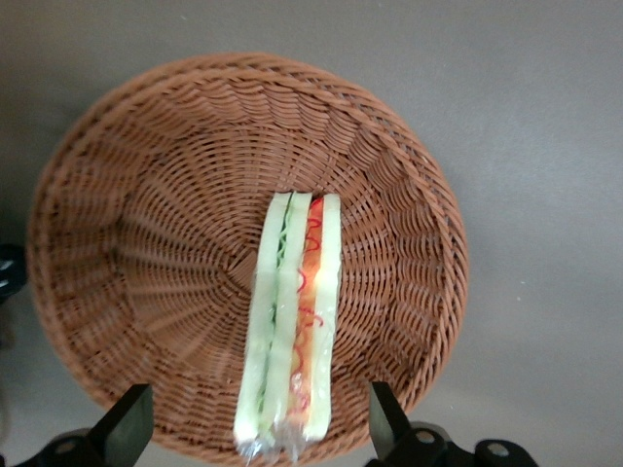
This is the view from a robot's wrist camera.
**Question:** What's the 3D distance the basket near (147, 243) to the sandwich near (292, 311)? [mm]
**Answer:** 140 millimetres

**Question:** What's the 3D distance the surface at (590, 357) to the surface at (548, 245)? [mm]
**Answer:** 108 millimetres

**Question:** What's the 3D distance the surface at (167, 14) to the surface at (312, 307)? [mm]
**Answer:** 217 millimetres

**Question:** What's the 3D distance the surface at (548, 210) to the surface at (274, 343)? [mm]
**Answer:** 224 millimetres

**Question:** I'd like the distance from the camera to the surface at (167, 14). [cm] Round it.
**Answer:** 25 centimetres

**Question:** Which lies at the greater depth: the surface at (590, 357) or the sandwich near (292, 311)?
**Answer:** the surface at (590, 357)

